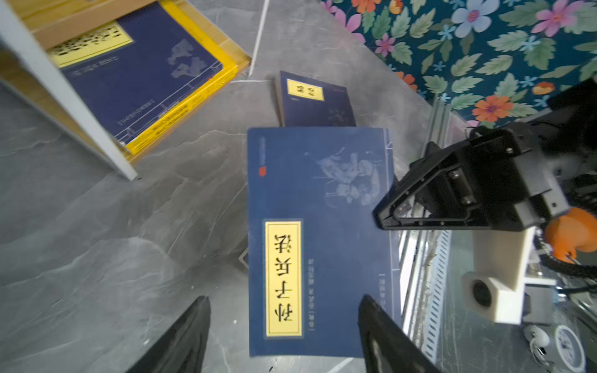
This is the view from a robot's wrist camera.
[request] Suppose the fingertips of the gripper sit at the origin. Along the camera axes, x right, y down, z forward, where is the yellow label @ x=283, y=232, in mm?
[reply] (-2, -16, 85)
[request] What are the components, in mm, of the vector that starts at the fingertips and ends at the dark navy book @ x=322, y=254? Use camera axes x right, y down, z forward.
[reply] (31, 2, 85)
